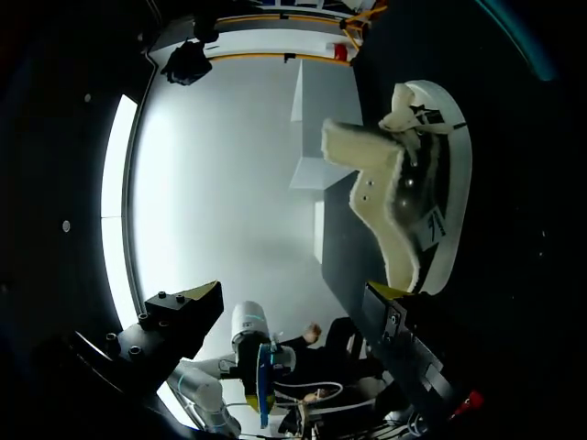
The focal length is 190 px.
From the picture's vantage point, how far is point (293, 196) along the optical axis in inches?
63.52

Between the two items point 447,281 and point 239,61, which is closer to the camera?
point 447,281

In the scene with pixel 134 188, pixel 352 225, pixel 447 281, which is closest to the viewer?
pixel 447 281

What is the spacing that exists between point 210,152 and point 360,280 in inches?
63.38

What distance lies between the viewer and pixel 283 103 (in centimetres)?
156.0

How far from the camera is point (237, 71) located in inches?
59.30

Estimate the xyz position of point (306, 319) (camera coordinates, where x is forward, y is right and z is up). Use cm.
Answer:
(166.1, 13.0, -97.5)

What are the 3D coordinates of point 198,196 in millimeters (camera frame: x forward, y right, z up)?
(1544, -826, 179)

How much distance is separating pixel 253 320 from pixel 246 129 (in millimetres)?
1555

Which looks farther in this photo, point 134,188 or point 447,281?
point 134,188

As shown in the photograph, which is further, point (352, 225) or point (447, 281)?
point (352, 225)

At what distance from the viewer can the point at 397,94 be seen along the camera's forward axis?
0.14 metres

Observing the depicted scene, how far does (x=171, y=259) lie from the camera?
5.031 ft

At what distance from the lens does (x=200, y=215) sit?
1550 mm

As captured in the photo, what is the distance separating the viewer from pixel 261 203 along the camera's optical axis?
1.59 meters

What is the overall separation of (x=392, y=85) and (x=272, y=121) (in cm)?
149.8

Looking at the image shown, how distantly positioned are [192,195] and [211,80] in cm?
122.9

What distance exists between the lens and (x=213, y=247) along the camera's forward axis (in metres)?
1.57

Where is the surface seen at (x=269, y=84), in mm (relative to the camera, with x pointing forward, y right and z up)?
(1537, -230, 1272)

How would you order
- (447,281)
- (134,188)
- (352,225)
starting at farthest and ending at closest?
(134,188) > (352,225) > (447,281)

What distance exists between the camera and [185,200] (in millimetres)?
1534

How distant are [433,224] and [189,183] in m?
1.77

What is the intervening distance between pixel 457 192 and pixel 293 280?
162.0 cm
